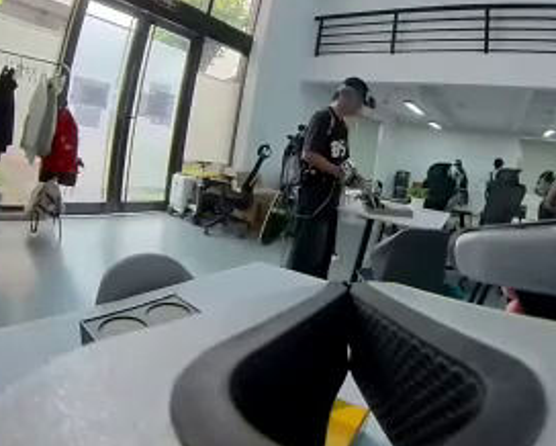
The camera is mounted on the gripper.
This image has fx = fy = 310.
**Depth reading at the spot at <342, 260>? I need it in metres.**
3.73 metres.

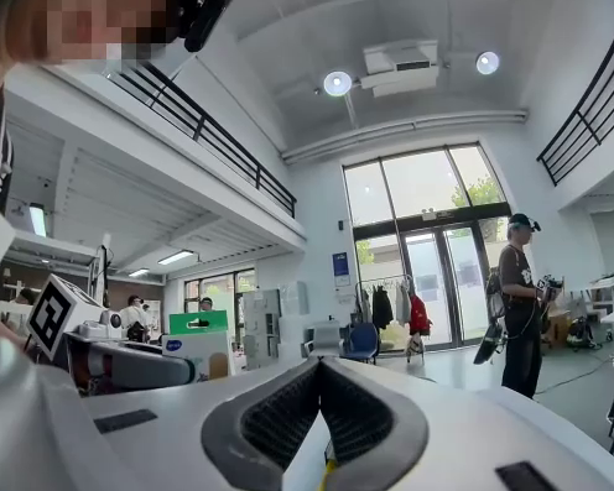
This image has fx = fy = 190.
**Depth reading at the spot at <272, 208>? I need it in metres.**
3.11 metres.

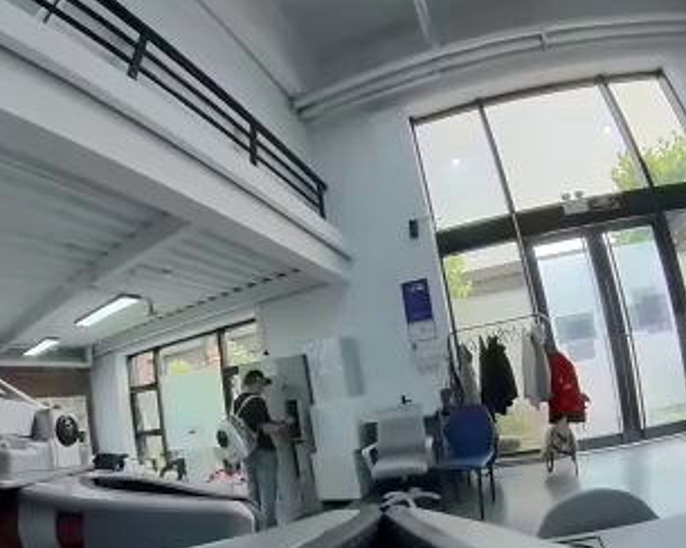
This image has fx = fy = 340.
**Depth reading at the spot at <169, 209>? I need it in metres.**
2.16 metres.

